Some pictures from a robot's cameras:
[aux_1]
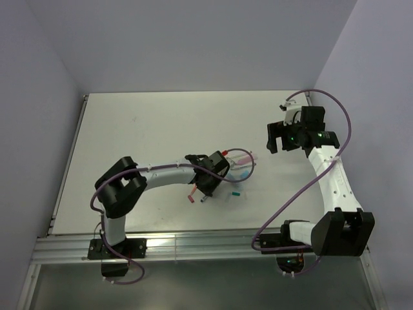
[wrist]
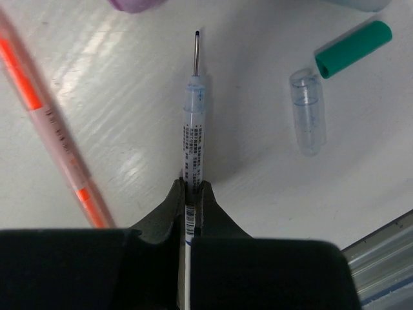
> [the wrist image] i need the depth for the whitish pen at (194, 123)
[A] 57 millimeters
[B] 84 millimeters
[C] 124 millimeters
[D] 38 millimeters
C
